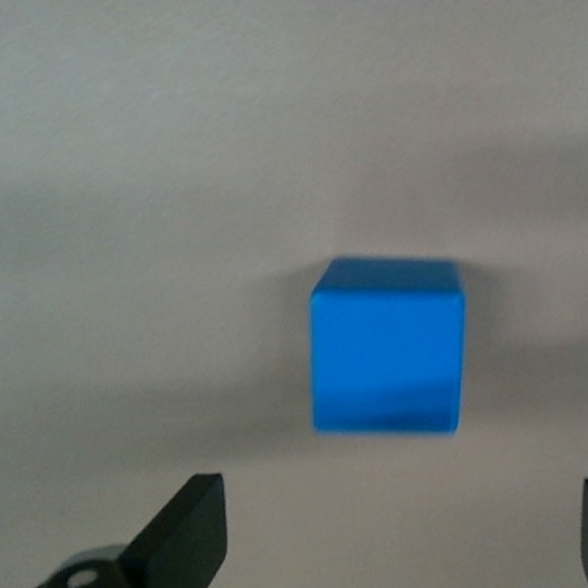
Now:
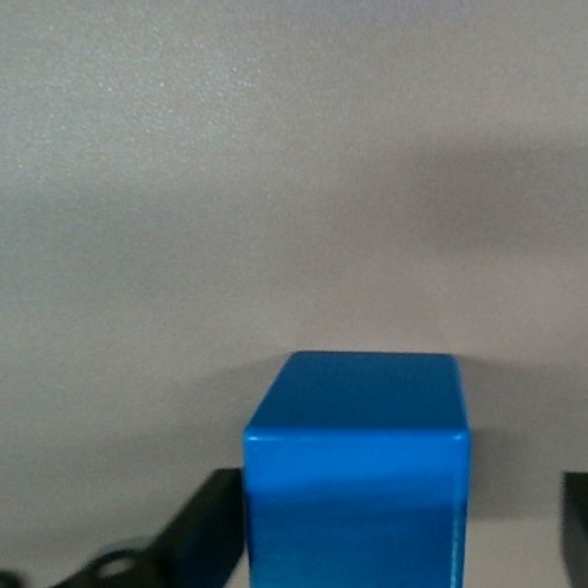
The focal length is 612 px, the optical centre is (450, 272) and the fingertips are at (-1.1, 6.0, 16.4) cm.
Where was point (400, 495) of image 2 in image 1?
[417, 338]
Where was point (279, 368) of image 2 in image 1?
[324, 267]
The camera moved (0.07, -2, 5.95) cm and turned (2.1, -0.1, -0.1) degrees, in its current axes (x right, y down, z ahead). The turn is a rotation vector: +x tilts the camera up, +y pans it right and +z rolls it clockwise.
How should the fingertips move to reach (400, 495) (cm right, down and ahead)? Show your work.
Same point in image 1: (417, 338)
Lens distortion: small
Corrected for the turn = (417, 338) rotated by (-2.1, 0.1, 0.1) degrees = (418, 361)
Shift in y = 361 − 495 = -134 px
Pixels from centre = 361 − 272 = 89 px
Depth = (focal length × move down − pixels from centre × move ahead) ÷ shift = (612 × (-2) − 89 × 5.95) ÷ (-134) = (-1224 − 529.55) ÷ (-134) = -1753.55 ÷ (-134) = 13.1 cm
Right of the camera = (x − centre x) × depth ÷ focal length = (400 − 450) × 13.1 ÷ 612 = -1.1 cm
Down from the camera = (y − centre y) × depth ÷ focal length = (495 − 272) × 13.1 ÷ 612 = 4.8 cm
Offset = (right, down, depth) − fingertips = (-1.1, 4.8, 13.1) − (-1.1, 6.0, 16.4) = (0.0, -1.2, -3.3) cm
Between the fingers? maybe
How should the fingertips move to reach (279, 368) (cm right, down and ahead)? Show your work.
Same point in image 1: (324, 267)
Lens distortion: small
Corrected for the turn = (324, 267) rotated by (-2.1, 0.1, 0.1) degrees = (325, 289)
Shift in y = 289 − 368 = -79 px
Pixels from centre = 289 − 272 = 17 px
Depth = (focal length × move down − pixels from centre × move ahead) ÷ shift = (612 × (-2) − 17 × 5.95) ÷ (-79) = (-1224 − 101.15) ÷ (-79) = -1325.15 ÷ (-79) = 16.8 cm
Right of the camera = (x − centre x) × depth ÷ focal length = (279 − 450) × 16.8 ÷ 612 = -4.7 cm
Down from the camera = (y − centre y) × depth ÷ focal length = (368 − 272) × 16.8 ÷ 612 = 2.6 cm
Offset = (right, down, depth) − fingertips = (-4.7, 2.6, 16.8) − (-1.1, 6.0, 16.4) = (-3.6, -3.4, 0.4) cm
Between the fingers? no
